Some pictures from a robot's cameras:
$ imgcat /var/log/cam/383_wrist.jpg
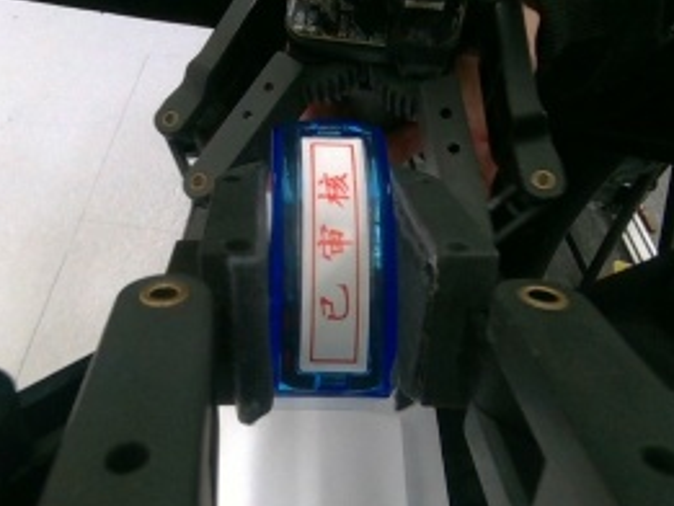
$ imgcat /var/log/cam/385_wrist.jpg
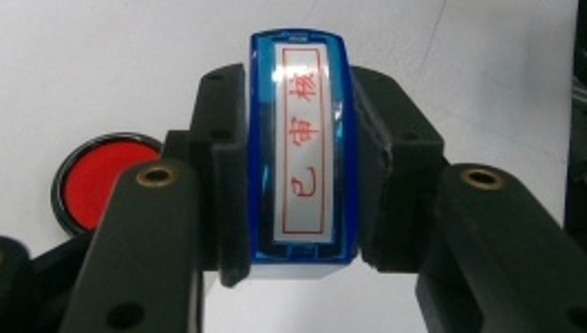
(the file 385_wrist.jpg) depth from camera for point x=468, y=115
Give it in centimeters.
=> Approximately 32.9 centimeters
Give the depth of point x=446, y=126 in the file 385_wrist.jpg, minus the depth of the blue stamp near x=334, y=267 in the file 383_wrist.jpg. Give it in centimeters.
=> 21.9 centimeters
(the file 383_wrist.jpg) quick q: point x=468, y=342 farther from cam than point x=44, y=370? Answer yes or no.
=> No
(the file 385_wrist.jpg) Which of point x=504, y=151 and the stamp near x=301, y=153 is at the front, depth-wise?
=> The stamp near x=301, y=153
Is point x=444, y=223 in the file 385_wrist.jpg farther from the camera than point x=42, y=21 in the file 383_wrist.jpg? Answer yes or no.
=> No
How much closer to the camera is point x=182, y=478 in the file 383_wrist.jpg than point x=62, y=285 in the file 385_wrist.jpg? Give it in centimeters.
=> 2.3 centimeters
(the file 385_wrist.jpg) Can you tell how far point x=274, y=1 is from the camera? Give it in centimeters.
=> Approximately 35.9 centimeters
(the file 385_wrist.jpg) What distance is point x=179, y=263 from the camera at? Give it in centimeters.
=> Approximately 6.1 centimeters
